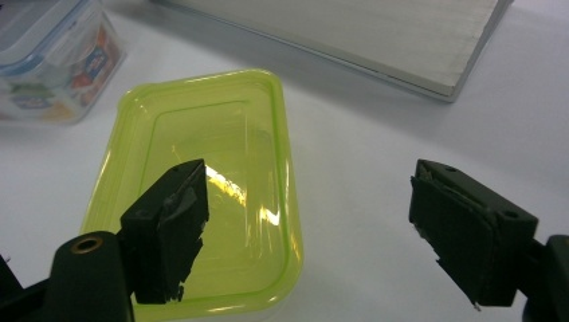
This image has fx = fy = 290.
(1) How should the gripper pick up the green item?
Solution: Close the jaws gently on two opposite sides, since its smooth surface could slip or bend if squeezed hard.
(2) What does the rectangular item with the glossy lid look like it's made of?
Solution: Shiny plastic
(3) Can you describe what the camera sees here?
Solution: A white surface holds a few objects, seen between the two dark jaws of a gripper. A shiny yellow-green container sits near the left jaw, and part of a clear container with a blue rim shows in the top left corner. A flat, pale grey object lies along the top edge.
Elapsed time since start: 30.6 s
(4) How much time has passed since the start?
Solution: 30.6 seconds have passed since the start.
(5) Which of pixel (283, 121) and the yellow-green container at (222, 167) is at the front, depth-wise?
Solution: pixel (283, 121)
